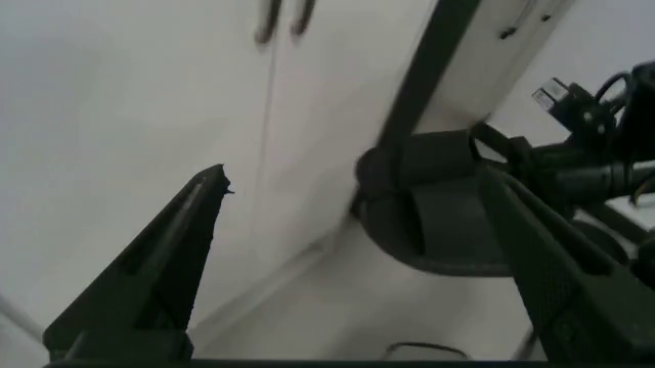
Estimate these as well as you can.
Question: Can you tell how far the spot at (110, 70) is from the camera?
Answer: It's roughly 6.8 in from the lens.

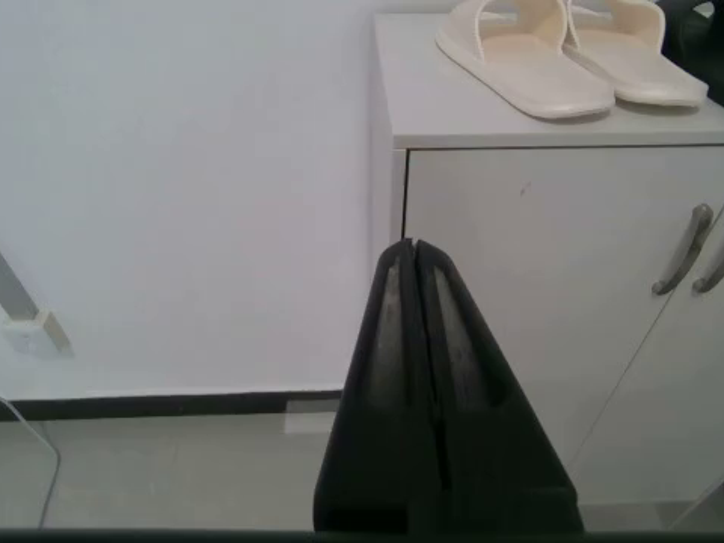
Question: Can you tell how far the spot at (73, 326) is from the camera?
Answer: It's roughly 29.5 in from the lens.

